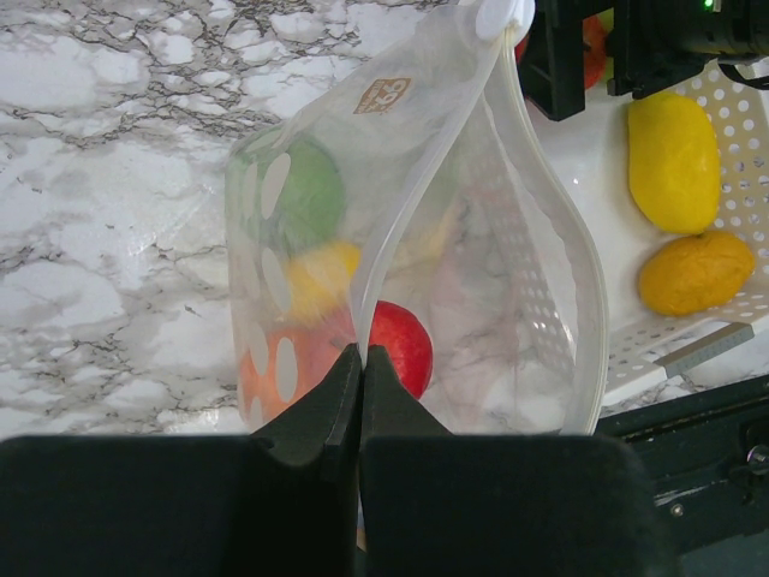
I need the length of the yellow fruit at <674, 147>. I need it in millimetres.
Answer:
110
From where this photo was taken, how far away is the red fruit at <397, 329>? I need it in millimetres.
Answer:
266
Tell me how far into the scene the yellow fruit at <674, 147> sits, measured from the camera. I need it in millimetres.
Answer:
365
